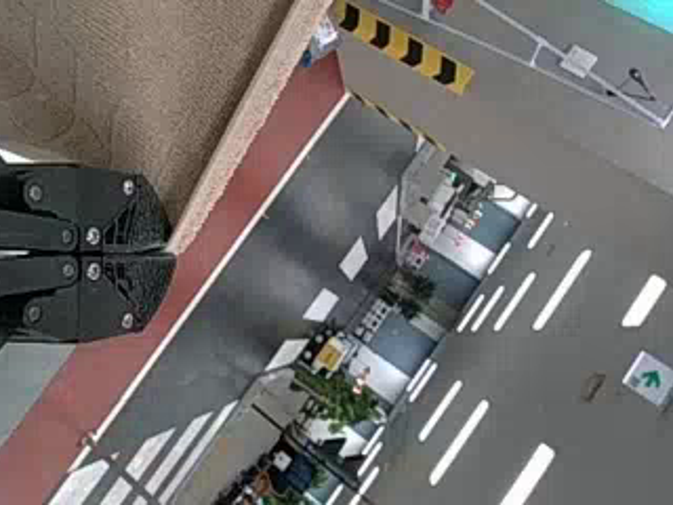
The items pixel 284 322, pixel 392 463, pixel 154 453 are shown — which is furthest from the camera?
pixel 392 463

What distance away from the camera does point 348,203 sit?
5.047 meters

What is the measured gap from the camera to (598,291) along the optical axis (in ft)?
16.091

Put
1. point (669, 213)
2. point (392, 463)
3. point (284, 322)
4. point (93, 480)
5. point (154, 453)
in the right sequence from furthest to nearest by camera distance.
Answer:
point (392, 463), point (284, 322), point (154, 453), point (93, 480), point (669, 213)

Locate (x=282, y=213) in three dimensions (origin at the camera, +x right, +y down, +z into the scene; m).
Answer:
(-0.422, -0.305, 3.570)

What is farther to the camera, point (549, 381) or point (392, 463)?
point (392, 463)

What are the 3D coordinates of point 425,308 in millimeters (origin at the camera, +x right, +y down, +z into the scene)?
(2821, 1768, 14573)

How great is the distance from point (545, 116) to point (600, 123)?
0.228 m

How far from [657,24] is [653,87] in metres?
0.328

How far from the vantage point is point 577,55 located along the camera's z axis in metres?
2.074

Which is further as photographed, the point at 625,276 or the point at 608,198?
the point at 625,276

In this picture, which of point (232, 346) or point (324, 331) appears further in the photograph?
point (324, 331)

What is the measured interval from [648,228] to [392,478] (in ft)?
23.956

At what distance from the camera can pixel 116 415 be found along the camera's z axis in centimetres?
307.5

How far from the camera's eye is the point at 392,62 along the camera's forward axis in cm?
236.4

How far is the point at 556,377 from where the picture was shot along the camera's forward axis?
14.617 ft

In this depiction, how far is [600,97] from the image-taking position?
191.9 centimetres

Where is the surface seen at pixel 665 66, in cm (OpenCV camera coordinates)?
(145.5, -82.5, 203.2)

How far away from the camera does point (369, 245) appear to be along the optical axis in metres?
7.889

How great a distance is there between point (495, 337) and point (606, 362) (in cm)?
446.2

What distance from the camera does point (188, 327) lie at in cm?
327.2

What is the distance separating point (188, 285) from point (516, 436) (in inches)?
136.40

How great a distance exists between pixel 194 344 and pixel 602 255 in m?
4.759
